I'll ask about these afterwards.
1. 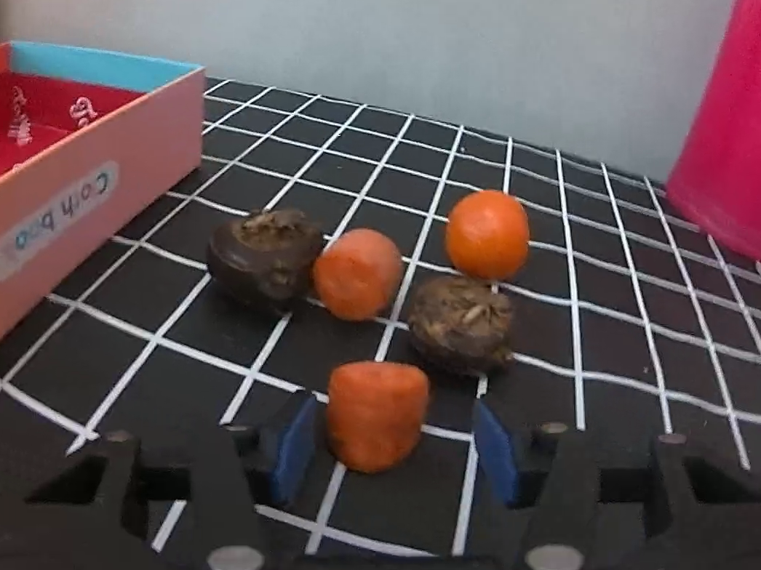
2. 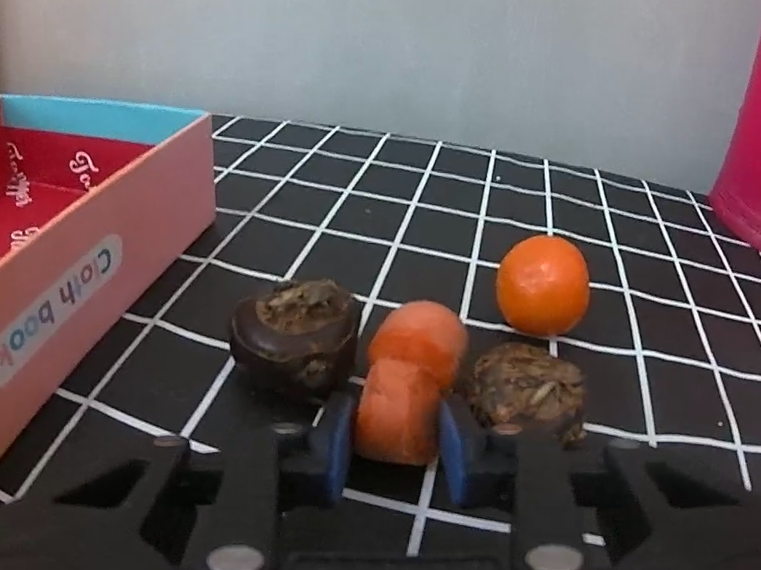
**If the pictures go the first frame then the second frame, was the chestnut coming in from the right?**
Yes.

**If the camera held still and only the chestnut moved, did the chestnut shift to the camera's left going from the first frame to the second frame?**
Yes.

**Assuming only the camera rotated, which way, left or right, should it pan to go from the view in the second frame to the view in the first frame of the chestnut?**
Left.

